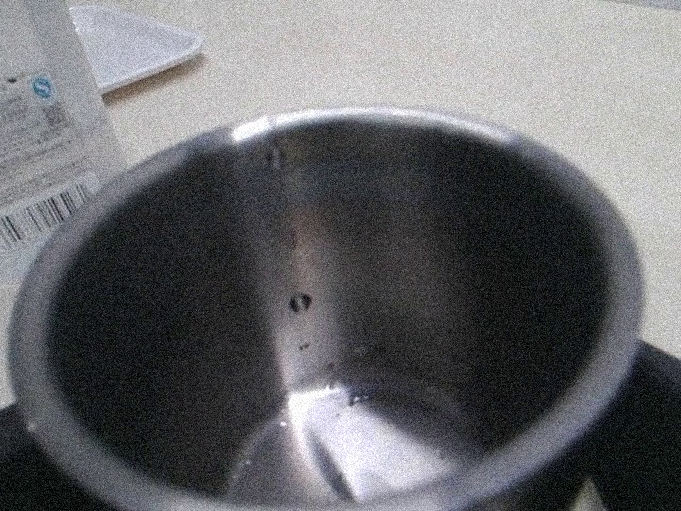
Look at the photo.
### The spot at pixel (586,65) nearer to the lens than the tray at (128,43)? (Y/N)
Y

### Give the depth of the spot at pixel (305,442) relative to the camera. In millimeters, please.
roughly 124 mm

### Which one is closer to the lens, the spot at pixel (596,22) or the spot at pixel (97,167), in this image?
the spot at pixel (97,167)

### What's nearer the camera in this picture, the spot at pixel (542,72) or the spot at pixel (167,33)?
the spot at pixel (542,72)

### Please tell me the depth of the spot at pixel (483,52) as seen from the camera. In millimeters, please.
roughly 336 mm

